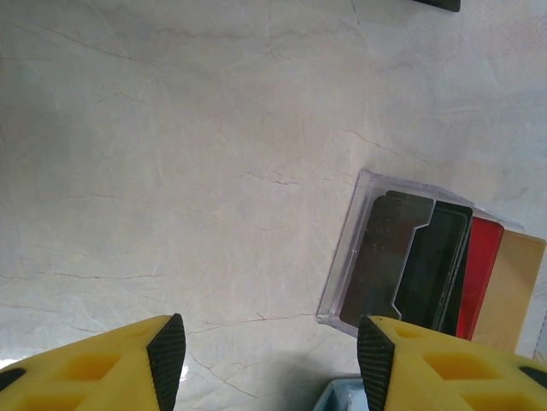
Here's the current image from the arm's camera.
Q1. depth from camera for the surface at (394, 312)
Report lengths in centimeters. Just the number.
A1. 20.7

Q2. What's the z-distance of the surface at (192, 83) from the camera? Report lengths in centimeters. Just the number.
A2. 15.1

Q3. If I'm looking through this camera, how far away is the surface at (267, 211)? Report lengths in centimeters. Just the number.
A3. 18.6

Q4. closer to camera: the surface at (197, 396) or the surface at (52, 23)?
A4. surface at (52, 23)

